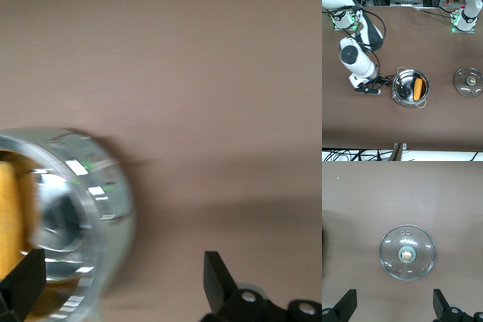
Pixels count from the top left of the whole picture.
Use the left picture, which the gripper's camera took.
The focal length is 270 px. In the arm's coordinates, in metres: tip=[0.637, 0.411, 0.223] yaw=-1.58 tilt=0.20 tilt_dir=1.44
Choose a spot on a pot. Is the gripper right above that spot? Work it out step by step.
Pot: at (95, 193)
Going straight down, the gripper lands at: (167, 186)
Error right in the picture ~ -0.067 m
Error up in the picture ~ 0.011 m, ignoring height (the point only appears below the landing spot because of the viewpoint)
Picture right, in the arm's axes = (cos(yaw), sin(yaw)) = (cos(-1.58), sin(-1.58)) = (-0.009, -1.000)
Picture up, in the arm's axes = (-sin(yaw), cos(yaw)) = (1.000, -0.009)
Move = error right * picture right + error up * picture up = -0.067 * (-0.009, -1.000) + 0.011 * (1.000, -0.009) = (0.012, 0.067) m
Goal = tip + move = (0.637, 0.411) + (0.012, 0.067) = (0.649, 0.478) m
Length of the move = sqrt(0.012**2 + 0.067**2) = 0.068 m
Lined up (within 0.02 m)? 0.068 >= 0.02, so no
